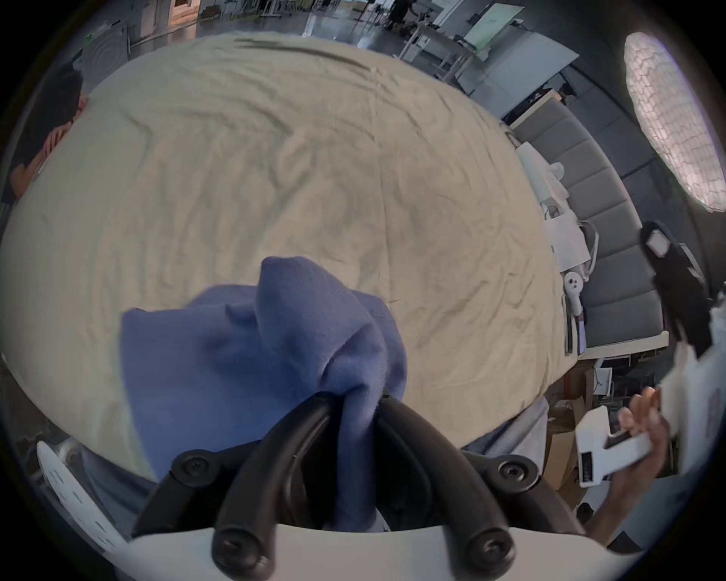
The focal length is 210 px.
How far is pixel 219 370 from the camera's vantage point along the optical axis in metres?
0.13

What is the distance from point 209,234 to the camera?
0.16m

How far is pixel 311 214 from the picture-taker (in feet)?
0.66

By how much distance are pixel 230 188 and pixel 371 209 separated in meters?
0.15

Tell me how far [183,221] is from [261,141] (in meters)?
0.14

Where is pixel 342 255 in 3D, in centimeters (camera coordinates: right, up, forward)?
(-2.0, 3.4, 20.2)

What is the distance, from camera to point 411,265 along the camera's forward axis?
0.23 m

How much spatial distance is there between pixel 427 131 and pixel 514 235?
0.28 metres

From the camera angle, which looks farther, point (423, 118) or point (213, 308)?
point (423, 118)

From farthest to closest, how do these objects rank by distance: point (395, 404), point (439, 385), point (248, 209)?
point (439, 385), point (248, 209), point (395, 404)

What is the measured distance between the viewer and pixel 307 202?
0.663 ft

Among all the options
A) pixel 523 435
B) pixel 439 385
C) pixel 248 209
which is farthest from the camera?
pixel 523 435

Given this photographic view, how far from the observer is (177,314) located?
130 mm

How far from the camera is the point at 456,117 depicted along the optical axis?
1.446 feet

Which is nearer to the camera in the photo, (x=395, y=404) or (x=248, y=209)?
(x=395, y=404)

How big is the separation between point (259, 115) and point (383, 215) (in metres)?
0.23

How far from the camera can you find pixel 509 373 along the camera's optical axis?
0.26 metres

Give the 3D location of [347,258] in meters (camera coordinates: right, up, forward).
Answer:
(-0.015, 0.031, 0.204)

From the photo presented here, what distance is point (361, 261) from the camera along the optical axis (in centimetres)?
20.9

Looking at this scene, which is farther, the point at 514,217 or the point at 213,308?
the point at 514,217

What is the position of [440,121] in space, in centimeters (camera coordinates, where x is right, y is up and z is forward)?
(18.6, 40.8, 38.7)

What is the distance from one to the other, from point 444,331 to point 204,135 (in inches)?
14.91

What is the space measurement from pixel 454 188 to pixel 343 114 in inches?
8.62
